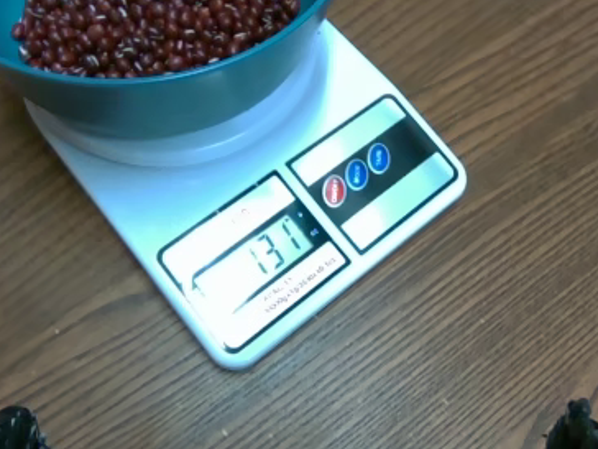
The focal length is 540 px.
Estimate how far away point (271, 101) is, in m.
0.235
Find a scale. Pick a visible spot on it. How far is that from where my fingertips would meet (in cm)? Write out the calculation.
Where the fingertips would meet: at (298, 439), depth: about 9.5 cm
Scale: at (262, 206), depth: about 24.3 cm
Ahead = object depth - fingertip depth = 24.3 - 9.5 = 14.8 cm
Right of the fingertips: about -1.8 cm
Down from the fingertips: about -5.4 cm
Total distance = sqrt(ahead^2 + right^2 + down^2) = sqrt(14.8^2 + (-1.8)^2 + (-5.4)^2) = 15.9 cm
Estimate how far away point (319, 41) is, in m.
0.272
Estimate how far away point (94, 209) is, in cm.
25.8
